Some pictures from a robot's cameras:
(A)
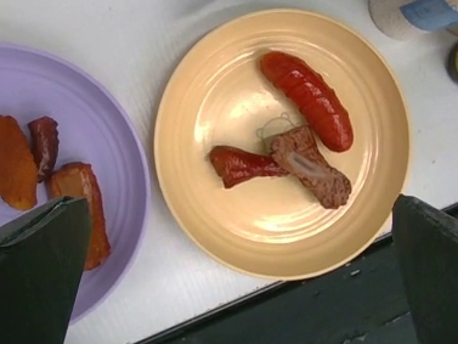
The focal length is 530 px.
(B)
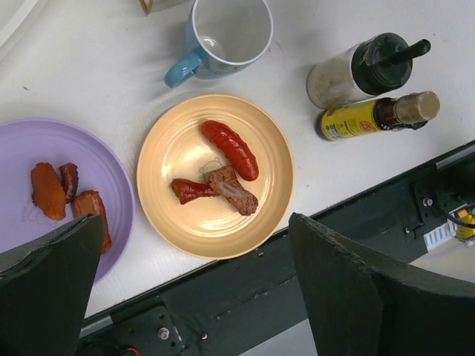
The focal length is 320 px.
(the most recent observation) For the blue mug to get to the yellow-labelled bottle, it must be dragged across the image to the right.
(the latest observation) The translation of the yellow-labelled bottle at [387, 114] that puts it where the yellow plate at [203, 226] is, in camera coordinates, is 193mm left, 127mm down and 65mm forward.
